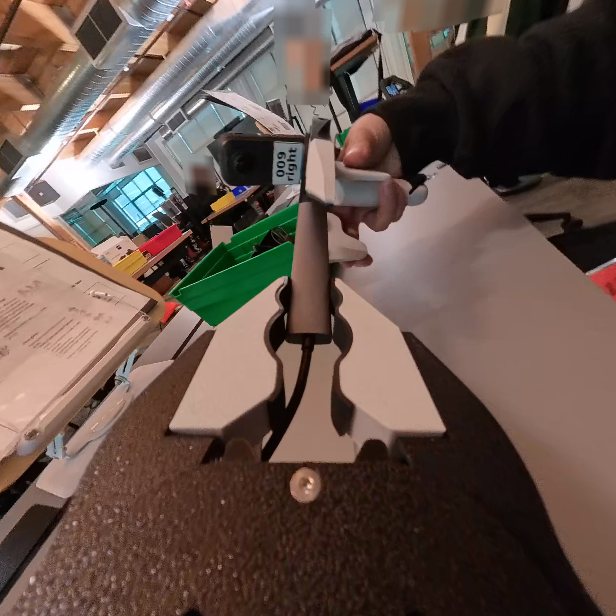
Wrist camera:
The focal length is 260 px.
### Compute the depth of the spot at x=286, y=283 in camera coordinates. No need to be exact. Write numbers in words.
Thirteen centimetres

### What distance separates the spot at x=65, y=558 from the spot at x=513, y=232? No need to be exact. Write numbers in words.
Forty centimetres

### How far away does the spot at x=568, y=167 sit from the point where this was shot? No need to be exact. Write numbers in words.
Twenty-seven centimetres

